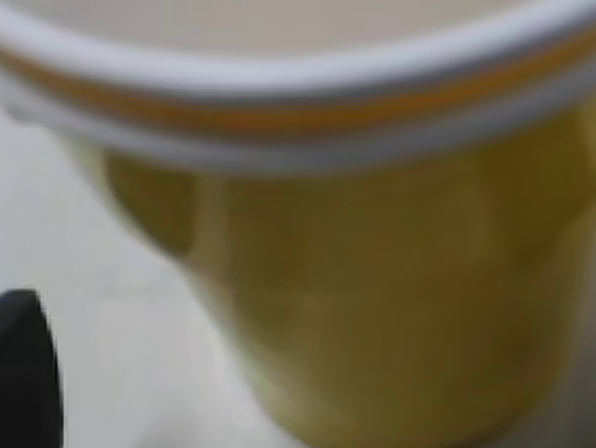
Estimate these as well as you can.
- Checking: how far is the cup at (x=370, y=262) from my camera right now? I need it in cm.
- Roughly 8.1 centimetres from the viewpoint.
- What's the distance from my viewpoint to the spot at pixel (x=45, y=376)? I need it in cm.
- It's 11.9 centimetres away.
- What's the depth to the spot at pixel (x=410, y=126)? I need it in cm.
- The camera is 6.5 centimetres from the spot at pixel (x=410, y=126).
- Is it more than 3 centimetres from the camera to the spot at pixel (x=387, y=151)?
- yep
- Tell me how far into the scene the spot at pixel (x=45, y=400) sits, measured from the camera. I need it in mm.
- Around 119 millimetres.
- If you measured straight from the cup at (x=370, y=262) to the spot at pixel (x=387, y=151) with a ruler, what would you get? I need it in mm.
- 17 millimetres or so.
